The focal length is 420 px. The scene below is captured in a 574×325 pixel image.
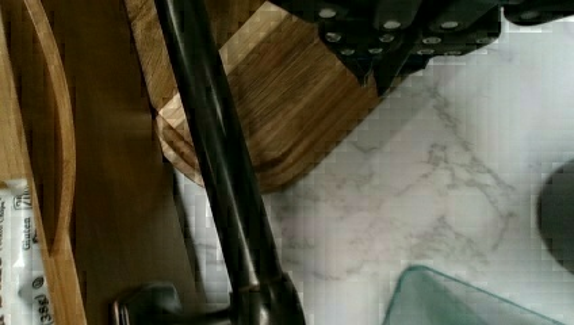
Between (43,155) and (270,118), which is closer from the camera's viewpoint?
(43,155)

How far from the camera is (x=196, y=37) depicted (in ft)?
0.599

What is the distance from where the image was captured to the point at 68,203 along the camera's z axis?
0.155 meters

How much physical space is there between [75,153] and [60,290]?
0.173 ft

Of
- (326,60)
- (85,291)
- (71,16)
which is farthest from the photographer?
(326,60)

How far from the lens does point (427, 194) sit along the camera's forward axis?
240 mm

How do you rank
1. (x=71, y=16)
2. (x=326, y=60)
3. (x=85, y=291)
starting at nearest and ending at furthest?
(x=85, y=291) → (x=71, y=16) → (x=326, y=60)

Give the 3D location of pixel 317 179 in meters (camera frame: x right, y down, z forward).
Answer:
(0.014, 0.013, 0.249)

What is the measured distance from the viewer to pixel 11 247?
0.643 feet

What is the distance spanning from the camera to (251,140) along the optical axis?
243 millimetres

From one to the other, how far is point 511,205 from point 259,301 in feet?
0.507

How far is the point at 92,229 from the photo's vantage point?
0.529 feet

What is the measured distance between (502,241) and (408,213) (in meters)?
0.052

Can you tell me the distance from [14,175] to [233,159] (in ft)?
0.508

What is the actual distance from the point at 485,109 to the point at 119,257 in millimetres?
206

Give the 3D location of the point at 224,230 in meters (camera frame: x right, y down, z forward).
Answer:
(-0.028, 0.030, 0.170)

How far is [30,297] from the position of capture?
0.636 ft

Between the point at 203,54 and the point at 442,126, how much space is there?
142 mm

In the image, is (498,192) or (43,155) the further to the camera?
(498,192)

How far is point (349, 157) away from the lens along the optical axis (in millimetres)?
248

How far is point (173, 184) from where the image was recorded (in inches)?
10.06

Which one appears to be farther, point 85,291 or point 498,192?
point 498,192

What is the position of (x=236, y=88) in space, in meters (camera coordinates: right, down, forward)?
(-0.034, -0.041, 0.249)
